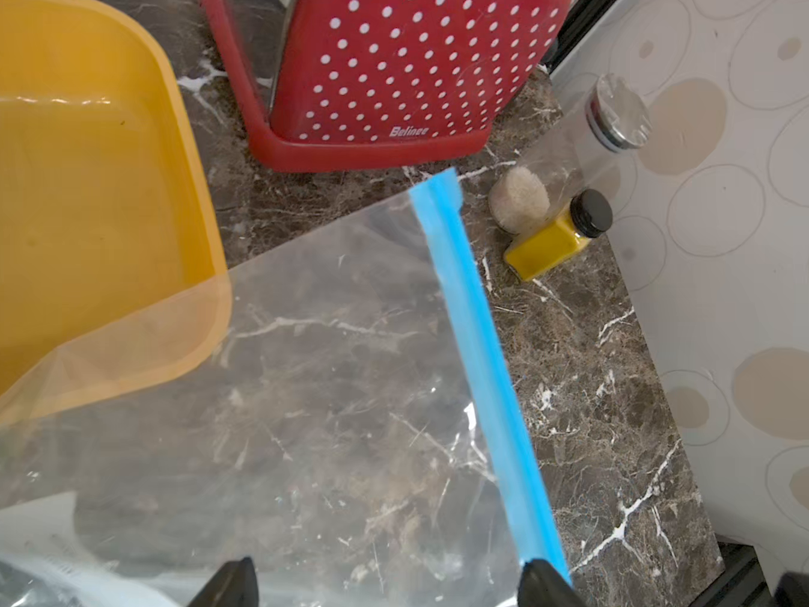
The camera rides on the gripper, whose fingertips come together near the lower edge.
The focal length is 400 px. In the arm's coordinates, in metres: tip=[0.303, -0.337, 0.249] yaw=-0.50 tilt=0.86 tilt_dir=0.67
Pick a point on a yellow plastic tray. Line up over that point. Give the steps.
Yellow plastic tray: pixel (46, 221)
Going straight down, the gripper lands at: (252, 520)
Offset right in the image ≈ -0.158 m
Offset up in the image ≈ 0.189 m
Image right, in the arm's axes = (cos(yaw), sin(yaw)) = (cos(-0.50), sin(-0.50)) = (0.878, -0.479)
Image up, in the arm's axes = (-sin(yaw), cos(yaw)) = (0.479, 0.878)
Move = offset right · image right + offset up · image up = -0.158 · (0.878, -0.479) + 0.189 · (0.479, 0.878) = (-0.048, 0.242) m
Target = tip + move = (0.303, -0.337) + (-0.048, 0.242) = (0.255, -0.095) m
Length of the move = √((-0.048)² + 0.242²) = 0.247 m
Already lined up (within 0.02 m)? 0.247 ≥ 0.02, so no
